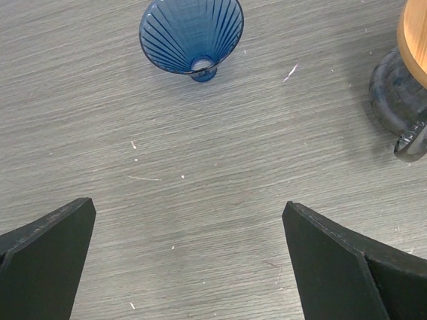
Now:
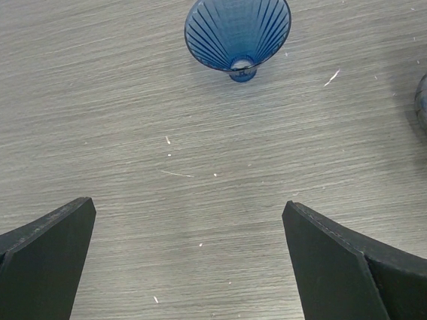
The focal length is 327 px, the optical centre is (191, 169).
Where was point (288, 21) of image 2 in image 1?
[241, 20]
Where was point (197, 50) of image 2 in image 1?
[154, 54]
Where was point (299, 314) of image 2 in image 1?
[274, 308]
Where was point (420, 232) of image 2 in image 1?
[381, 218]
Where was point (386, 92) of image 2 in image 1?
[342, 84]
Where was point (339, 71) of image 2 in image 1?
[297, 66]
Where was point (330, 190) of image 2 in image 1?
[295, 184]
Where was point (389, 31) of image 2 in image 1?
[342, 23]
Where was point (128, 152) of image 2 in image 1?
[94, 160]
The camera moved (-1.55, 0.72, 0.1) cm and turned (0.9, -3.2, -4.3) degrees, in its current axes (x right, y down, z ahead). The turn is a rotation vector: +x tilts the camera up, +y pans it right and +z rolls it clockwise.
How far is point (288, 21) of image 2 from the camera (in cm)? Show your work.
Match in image 1: (241, 20)
Lens distortion: small
With the camera's turn undone = (241, 20) rotated by (-0.9, 3.2, 4.3) degrees = (270, 29)
Disparity in x = 270 - 288 = -18 px
Pixels from centre = 270 - 191 = 79 px
Depth = (focal length * move right - pixels from centre * move ahead) / disparity = (327 * (-1.55) - 79 * 0.1) / (-18) = (-506.85 - 7.9) / (-18) = -514.75 / (-18) = 28.6 cm
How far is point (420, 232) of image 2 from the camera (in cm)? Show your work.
Match in image 1: (381, 218)
Lens distortion: small
With the camera's turn undone = (381, 218) rotated by (-0.9, 3.2, 4.3) degrees = (402, 240)
Disparity in x = 402 - 420 = -18 px
Pixels from centre = 402 - 191 = 211 px
Depth = (focal length * move right - pixels from centre * move ahead) / disparity = (327 * (-1.55) - 211 * 0.1) / (-18) = (-506.85 - 21.1) / (-18) = -527.95 / (-18) = 29.3 cm
